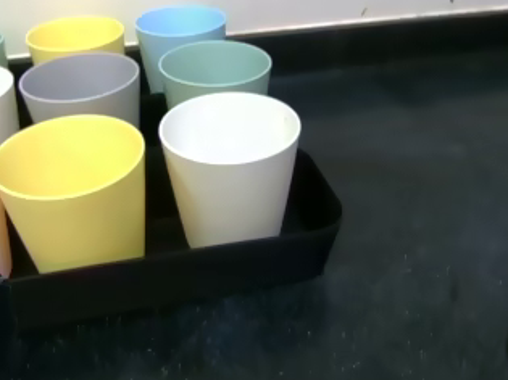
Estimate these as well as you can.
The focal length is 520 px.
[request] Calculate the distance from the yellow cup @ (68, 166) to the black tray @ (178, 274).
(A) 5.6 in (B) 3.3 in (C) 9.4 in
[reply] B
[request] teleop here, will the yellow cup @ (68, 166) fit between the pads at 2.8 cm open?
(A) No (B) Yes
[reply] A
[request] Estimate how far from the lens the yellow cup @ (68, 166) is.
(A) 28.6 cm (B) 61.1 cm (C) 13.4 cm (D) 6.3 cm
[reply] A
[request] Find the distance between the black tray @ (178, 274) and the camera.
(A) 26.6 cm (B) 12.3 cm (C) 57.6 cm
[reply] A
